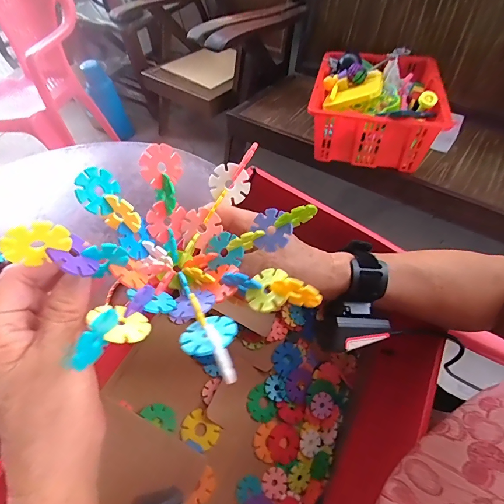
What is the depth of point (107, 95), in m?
1.48
